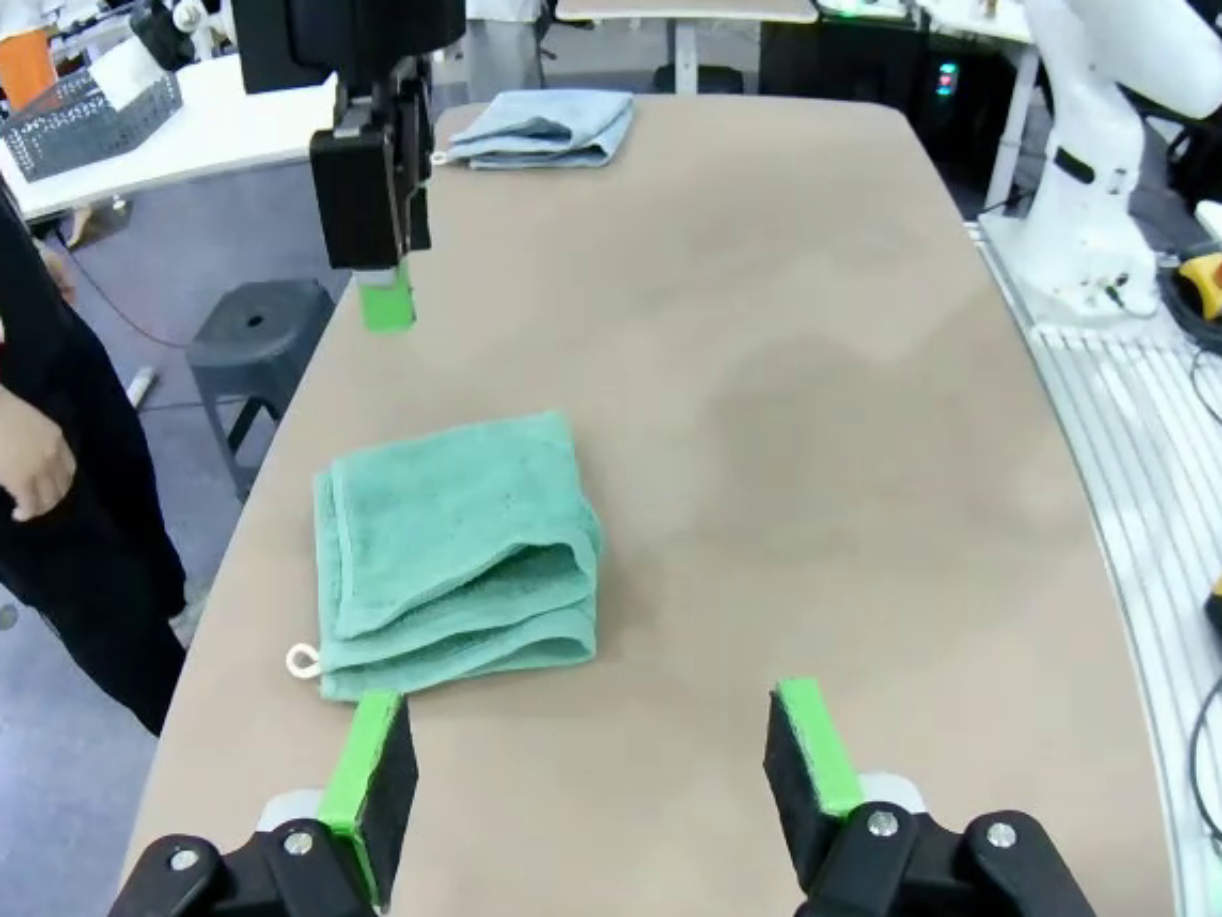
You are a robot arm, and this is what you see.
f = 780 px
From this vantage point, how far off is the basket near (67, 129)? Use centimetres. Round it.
99
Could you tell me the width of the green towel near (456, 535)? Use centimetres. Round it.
18
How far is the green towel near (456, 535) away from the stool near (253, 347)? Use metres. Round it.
1.13
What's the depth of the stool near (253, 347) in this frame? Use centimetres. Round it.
139
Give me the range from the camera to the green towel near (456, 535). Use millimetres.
476
